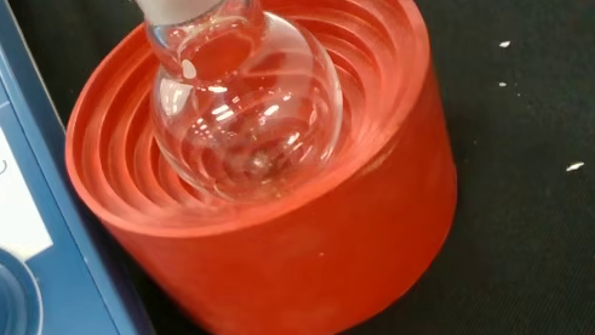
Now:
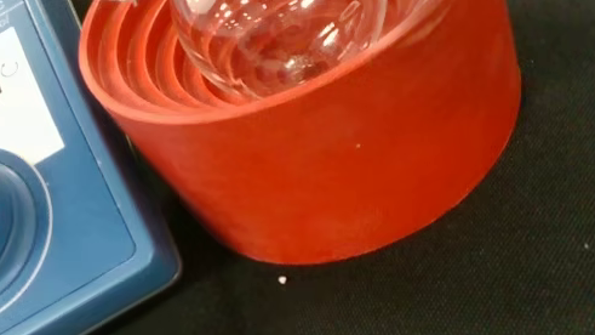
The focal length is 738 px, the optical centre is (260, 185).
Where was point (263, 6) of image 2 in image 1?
[235, 121]
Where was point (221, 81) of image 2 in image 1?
[194, 181]
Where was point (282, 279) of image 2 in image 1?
out of view
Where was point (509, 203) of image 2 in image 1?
[449, 294]
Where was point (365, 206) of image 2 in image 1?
[326, 300]
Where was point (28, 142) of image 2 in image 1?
[17, 238]
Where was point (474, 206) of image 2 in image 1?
[419, 296]
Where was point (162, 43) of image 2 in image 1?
[140, 139]
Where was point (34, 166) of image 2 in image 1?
[24, 263]
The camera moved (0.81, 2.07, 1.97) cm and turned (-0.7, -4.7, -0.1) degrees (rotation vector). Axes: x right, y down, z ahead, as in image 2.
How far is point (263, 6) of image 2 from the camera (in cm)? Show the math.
Same point in image 1: (235, 121)
Lens distortion: small
With the camera's turn undone = (235, 121) rotated by (0.7, 4.7, 0.1) degrees = (296, 112)
Disparity in y = 112 - 6 = 106 px
Pixels from centre = 112 - 185 = -73 px
Depth = (focal length × move down - pixels from centre × move ahead) / disparity = (738 × 2.07 - (-73) × 1.97) / 106 = (1527.66 - (-143.81)) / 106 = 1671.47 / 106 = 15.8 cm
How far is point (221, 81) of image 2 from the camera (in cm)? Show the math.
Same point in image 1: (194, 181)
Lens distortion: small
With the camera's turn undone = (194, 181) rotated by (0.7, 4.7, 0.1) degrees = (255, 172)
Disparity in y = 172 - 81 = 91 px
Pixels from centre = 172 - 185 = -13 px
Depth = (focal length × move down - pixels from centre × move ahead) / disparity = (738 × 2.07 - (-13) × 1.97) / 91 = (1527.66 - (-25.61)) / 91 = 1553.27 / 91 = 17.1 cm
